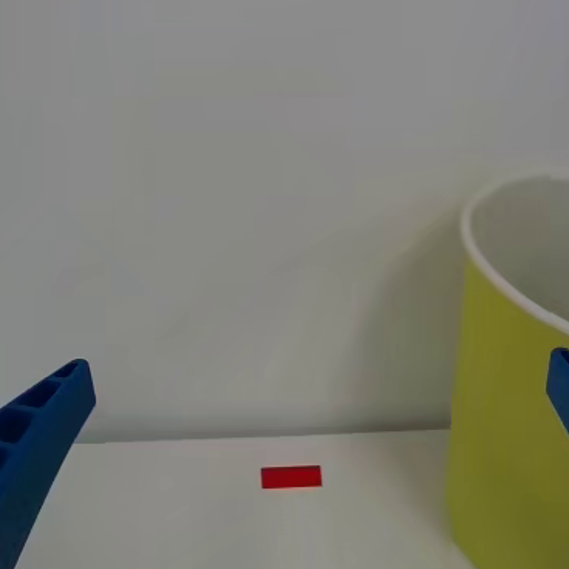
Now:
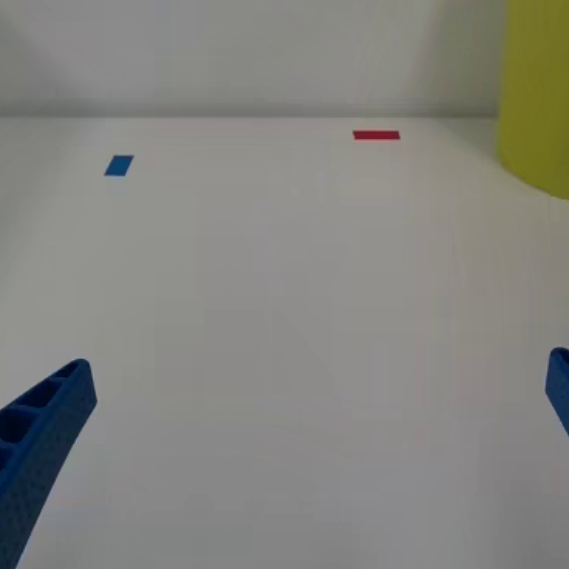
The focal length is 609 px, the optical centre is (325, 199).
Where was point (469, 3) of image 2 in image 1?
[406, 309]
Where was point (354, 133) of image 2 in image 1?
[263, 473]
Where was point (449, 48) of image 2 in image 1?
[382, 355]
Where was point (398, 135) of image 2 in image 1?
[319, 476]
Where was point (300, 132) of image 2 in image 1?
[190, 473]
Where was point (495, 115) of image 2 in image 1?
[440, 419]
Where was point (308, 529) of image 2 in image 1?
out of view
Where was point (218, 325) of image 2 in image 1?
out of view
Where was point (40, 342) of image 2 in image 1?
out of view
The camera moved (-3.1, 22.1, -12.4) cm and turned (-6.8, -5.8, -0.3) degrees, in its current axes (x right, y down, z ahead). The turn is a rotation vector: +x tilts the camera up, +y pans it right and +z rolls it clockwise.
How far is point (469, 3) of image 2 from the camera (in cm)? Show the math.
Same point in image 1: (406, 309)
Lens distortion: small
Corrected for the turn = (406, 309) rotated by (6.8, 5.8, 0.3) degrees = (468, 237)
Disparity in y = 237 − 3 = 234 px
Pixels from centre = 237 − 199 = 38 px
Depth = (focal length × move down − pixels from centre × move ahead) ÷ disparity = (609 × 22.1 − 38 × (-12.4)) ÷ 234 = (13458.9 − (-471.2)) ÷ 234 = 13930.1 ÷ 234 = 59.5 cm
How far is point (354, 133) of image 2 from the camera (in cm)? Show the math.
Same point in image 1: (263, 473)
Lens distortion: small
Corrected for the turn = (263, 473) rotated by (6.8, 5.8, 0.3) degrees = (325, 389)
Disparity in y = 389 − 133 = 256 px
Pixels from centre = 389 − 199 = 190 px
Depth = (focal length × move down − pixels from centre × move ahead) ÷ disparity = (609 × 22.1 − 190 × (-12.4)) ÷ 256 = (13458.9 − (-2356)) ÷ 256 = 15814.9 ÷ 256 = 61.8 cm
